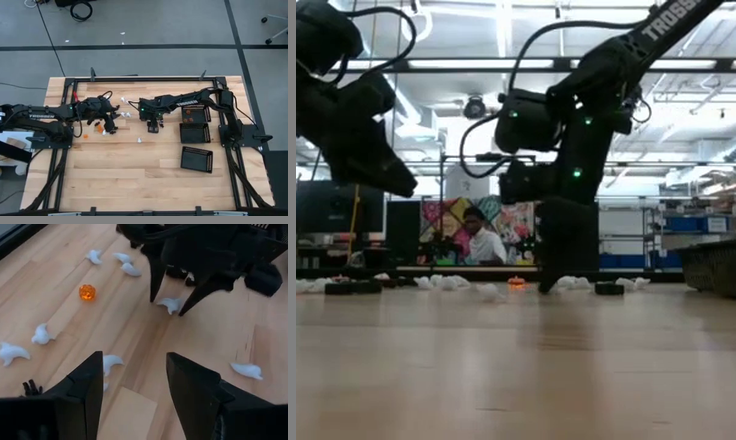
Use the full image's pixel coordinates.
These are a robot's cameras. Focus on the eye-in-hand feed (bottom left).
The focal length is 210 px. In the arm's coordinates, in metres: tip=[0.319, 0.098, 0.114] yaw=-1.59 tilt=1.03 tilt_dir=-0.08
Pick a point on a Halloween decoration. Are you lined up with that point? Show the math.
Halloween decoration: at (15, 352)
Where the gripper would land, going straight down: (124, 422)
Gap right in the picture ~ -0.121 m
Gap up in the picture ~ 0.068 m
Picture right, in the arm's axes = (cos(yaw), sin(yaw)) = (cos(-1.59), sin(-1.59)) = (-0.019, -1.000)
Picture up, in the arm's axes = (-sin(yaw), cos(yaw)) = (1.000, -0.019)
Move = gap right * picture right + gap up * picture up = -0.121 * (-0.019, -1.000) + 0.068 * (1.000, -0.019) = (0.070, 0.120) m
New position = tip + move = (0.319, 0.098) + (0.070, 0.120) = (0.389, 0.218) m
Length of the move = sqrt(0.070**2 + 0.120**2) = 0.139 m
Lined up (within 0.02 m)? 0.139 >= 0.02, so no
